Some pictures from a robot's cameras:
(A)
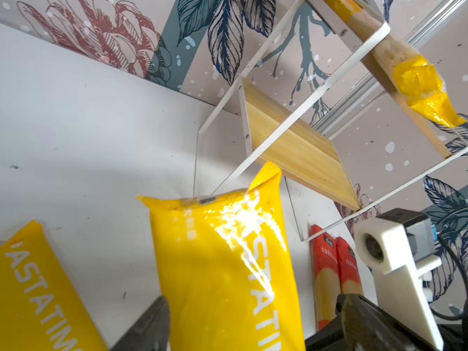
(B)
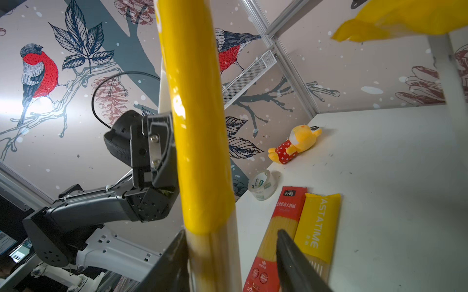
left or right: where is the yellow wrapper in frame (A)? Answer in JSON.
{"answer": "left"}

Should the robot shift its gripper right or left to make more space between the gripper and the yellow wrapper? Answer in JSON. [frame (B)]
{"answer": "left"}

